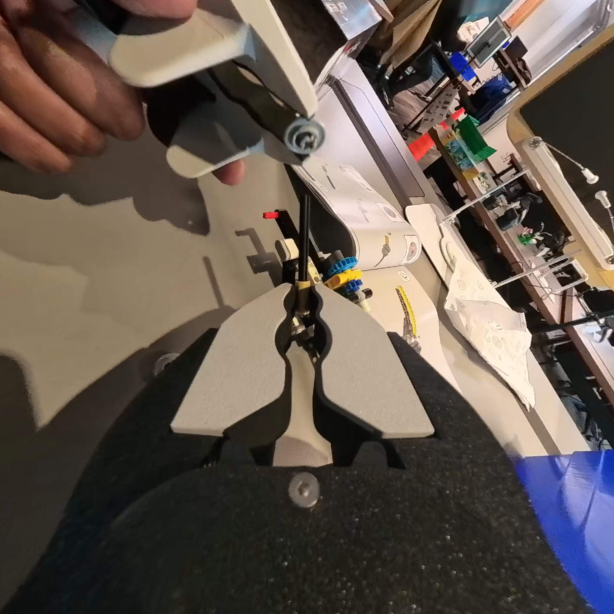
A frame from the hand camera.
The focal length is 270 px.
1. i need the depth for the model located at x=340, y=268
Round it. Reply in plain English.
About 18 cm from the camera.
2. i need the depth for pixel x=261, y=109
Round it. Reply in plain English.
About 13 cm from the camera.
3. i need the depth for the open instruction booklet located at x=364, y=227
Round it. Reply in plain English.
About 26 cm from the camera.
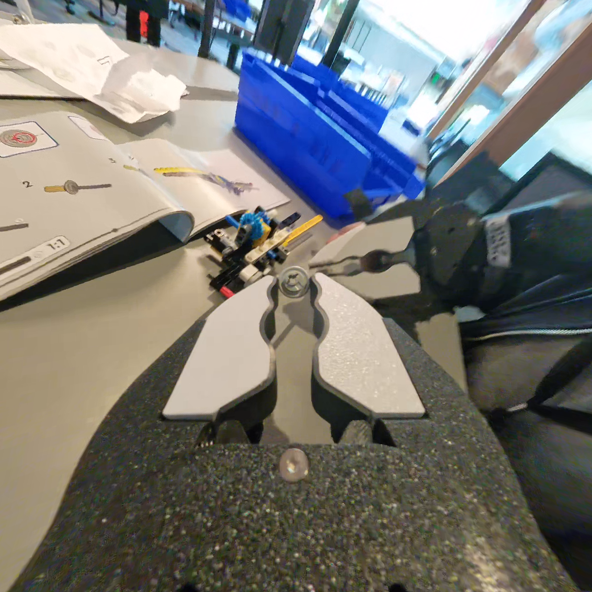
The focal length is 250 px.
4. i need the depth for the blue bin located at x=304, y=144
Round it. Reply in plain English.
About 37 cm from the camera.
5. i need the depth for pixel x=365, y=303
Round it. Reply in plain English.
About 10 cm from the camera.
6. i need the depth for the open instruction booklet located at x=96, y=198
Round it. Reply in plain English.
About 17 cm from the camera.
